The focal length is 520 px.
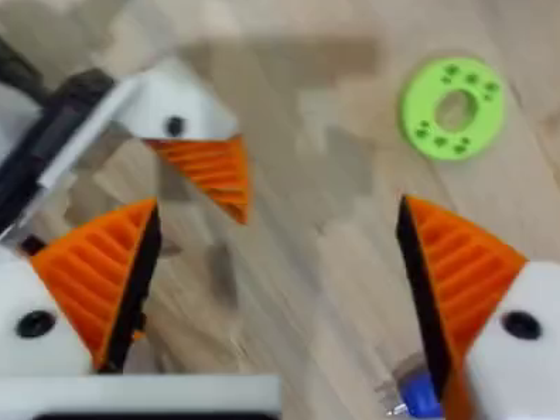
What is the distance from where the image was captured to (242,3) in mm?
413

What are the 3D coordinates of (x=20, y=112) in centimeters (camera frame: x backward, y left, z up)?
(-23.2, 11.9, 4.5)

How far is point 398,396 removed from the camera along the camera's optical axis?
54.3 centimetres

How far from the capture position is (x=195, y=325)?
498mm

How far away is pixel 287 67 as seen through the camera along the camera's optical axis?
43.2 centimetres

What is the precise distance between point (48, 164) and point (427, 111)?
0.306 m

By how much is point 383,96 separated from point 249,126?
4.69 inches

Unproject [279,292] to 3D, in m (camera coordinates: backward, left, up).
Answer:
(-0.495, 0.001, -0.078)

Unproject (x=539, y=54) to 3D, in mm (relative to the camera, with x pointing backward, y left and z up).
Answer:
(-448, -224, 135)

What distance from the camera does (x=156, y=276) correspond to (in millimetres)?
481

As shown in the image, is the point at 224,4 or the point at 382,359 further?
the point at 382,359

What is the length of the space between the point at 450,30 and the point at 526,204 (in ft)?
0.587

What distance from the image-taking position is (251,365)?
1.695ft

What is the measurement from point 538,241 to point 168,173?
0.353 meters

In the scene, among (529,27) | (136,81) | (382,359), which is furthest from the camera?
(382,359)

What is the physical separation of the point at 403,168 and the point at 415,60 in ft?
0.314

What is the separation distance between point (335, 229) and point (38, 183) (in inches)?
11.07

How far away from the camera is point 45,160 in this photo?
0.811 feet

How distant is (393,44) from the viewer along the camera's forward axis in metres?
0.434

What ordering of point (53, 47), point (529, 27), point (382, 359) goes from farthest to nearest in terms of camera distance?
1. point (382, 359)
2. point (529, 27)
3. point (53, 47)

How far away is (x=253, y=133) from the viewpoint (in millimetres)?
447

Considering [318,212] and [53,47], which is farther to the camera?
[318,212]

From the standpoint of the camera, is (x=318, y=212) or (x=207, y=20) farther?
(x=318, y=212)
